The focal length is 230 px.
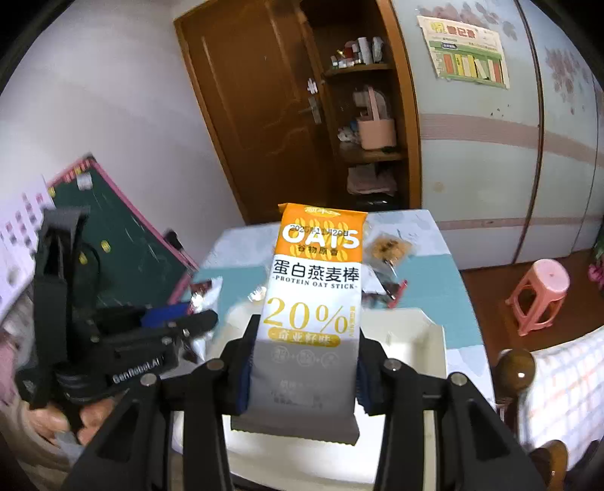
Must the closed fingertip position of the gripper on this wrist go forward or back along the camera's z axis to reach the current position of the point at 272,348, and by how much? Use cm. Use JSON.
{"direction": "back", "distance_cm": 3.7}

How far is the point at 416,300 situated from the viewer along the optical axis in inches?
15.06

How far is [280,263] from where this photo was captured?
0.11m

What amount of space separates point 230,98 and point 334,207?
1161 mm

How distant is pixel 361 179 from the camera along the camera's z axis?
1.28 meters

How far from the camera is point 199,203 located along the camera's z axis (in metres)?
1.41

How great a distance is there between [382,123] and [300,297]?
1.07 meters

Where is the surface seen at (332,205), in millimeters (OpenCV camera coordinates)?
(232, -428, 1765)

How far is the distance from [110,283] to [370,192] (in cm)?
128.8

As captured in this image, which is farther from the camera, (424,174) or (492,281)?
(492,281)

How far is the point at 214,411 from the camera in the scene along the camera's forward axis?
0.05 metres

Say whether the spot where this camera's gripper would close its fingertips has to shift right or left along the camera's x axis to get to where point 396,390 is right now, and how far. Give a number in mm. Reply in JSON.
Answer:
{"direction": "right", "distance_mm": 29}

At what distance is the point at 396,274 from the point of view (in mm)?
442

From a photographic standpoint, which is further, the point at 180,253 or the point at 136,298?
the point at 180,253

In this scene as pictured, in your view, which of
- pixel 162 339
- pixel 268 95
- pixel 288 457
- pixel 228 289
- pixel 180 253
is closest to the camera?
pixel 162 339

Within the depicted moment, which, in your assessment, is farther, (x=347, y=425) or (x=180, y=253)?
(x=180, y=253)

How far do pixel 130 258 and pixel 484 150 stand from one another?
151.0 cm

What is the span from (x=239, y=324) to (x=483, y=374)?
40.5cm

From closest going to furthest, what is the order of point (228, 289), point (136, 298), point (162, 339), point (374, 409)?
point (374, 409), point (162, 339), point (228, 289), point (136, 298)

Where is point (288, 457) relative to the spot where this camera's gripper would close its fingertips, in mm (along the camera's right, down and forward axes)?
(-19, 234, 100)

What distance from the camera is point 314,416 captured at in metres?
0.07

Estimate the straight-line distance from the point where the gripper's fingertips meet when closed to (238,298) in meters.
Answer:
0.40

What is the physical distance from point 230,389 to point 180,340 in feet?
0.30

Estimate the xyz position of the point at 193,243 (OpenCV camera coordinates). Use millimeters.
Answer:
(-689, -108, 1354)

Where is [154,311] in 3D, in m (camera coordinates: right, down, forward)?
(-0.130, 0.045, 0.171)

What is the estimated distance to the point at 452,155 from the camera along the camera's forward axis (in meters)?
0.77

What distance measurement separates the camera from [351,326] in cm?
9.7
